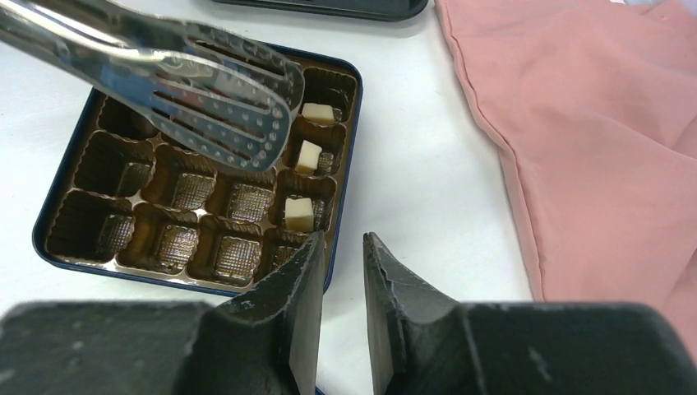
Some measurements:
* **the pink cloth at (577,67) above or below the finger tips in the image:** Above.
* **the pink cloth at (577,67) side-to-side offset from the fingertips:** Right: 220 millimetres.
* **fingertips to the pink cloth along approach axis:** 225 millimetres.
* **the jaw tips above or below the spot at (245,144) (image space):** Below.
